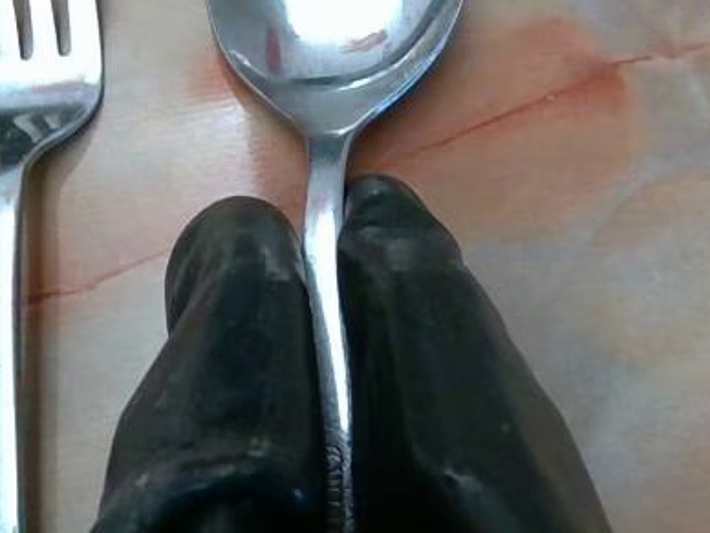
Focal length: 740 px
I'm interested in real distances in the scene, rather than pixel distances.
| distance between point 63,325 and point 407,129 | 5.8 centimeters. |
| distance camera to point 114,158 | 10.9 centimeters. |
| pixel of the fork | 10,163 |
